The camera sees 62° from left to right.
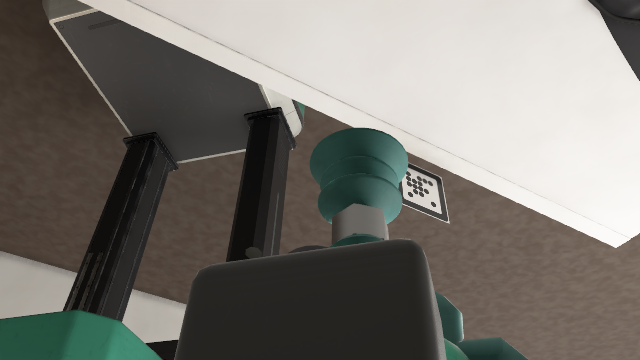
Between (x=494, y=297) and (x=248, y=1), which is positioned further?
(x=494, y=297)

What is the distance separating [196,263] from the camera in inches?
90.94

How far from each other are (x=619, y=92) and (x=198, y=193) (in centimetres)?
154.8

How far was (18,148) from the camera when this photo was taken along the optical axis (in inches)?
71.94

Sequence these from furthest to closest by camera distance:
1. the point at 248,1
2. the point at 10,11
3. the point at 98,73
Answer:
the point at 10,11, the point at 98,73, the point at 248,1

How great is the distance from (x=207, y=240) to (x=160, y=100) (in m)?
0.96

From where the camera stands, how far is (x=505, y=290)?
7.848ft

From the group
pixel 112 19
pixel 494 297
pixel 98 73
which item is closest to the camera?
pixel 112 19

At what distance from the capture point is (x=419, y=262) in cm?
6.4

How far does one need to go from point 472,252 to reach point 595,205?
4.567 ft

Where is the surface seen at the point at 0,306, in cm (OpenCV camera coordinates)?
(-129.6, 51.3, 215.7)

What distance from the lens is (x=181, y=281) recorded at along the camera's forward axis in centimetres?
242.1

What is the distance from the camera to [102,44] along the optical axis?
121.8cm

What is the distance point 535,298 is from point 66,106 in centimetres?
209.0

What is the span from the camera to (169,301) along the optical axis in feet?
8.32

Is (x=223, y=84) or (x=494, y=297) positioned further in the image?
(x=494, y=297)

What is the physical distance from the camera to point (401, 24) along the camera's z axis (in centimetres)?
61.4

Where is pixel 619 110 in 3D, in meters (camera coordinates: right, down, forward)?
(0.392, -0.091, 0.696)

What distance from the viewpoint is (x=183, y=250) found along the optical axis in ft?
7.35

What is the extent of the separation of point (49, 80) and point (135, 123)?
1.409ft

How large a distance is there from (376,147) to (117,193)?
4.178ft

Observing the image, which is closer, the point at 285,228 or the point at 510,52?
the point at 510,52

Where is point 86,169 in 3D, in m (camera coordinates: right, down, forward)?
(-0.832, -0.037, 1.894)
